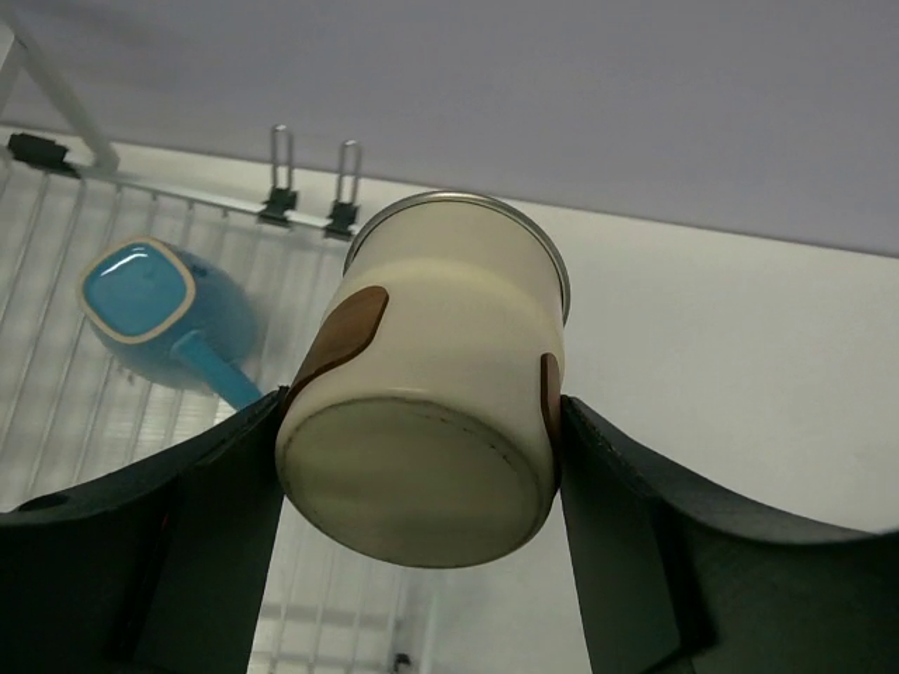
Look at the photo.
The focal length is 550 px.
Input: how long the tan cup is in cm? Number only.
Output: 10
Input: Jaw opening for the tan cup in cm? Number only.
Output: 6
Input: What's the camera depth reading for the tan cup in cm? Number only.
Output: 11
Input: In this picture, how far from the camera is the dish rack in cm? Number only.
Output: 40
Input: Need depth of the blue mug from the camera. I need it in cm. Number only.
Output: 27
